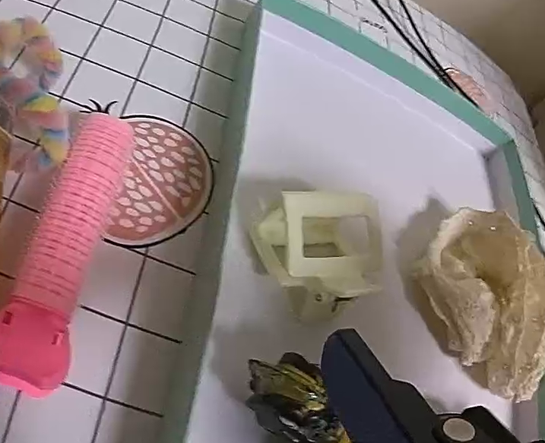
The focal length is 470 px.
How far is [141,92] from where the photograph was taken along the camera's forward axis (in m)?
0.214

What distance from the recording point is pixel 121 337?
15.9 centimetres

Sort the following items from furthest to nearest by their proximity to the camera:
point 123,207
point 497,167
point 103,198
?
point 497,167 → point 123,207 → point 103,198

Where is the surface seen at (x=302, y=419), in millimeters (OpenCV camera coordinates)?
(12, 63, 142)

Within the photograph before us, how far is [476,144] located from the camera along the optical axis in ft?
1.139

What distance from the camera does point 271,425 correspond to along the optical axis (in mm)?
148

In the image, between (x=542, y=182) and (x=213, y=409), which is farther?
(x=542, y=182)

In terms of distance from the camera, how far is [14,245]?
5.99 inches

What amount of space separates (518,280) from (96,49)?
251 mm

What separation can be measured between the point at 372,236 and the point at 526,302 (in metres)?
0.102

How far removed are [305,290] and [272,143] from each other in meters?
0.082

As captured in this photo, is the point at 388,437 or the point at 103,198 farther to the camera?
the point at 103,198

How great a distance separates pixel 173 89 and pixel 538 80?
542mm

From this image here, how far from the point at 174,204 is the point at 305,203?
2.19 inches

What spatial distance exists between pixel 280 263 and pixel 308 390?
57 mm

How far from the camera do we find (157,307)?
0.562 feet

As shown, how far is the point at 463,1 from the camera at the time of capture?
18.68 inches

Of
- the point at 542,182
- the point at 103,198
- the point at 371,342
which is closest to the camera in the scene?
the point at 103,198

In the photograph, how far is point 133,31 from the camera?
0.231 m

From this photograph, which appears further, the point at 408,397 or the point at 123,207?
the point at 123,207

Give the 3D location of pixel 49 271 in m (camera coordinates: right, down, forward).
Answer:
(-0.067, 0.016, 0.130)

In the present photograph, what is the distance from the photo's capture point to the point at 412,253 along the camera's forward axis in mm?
254

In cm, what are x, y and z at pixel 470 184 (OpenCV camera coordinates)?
(14.8, -2.6, 32.3)
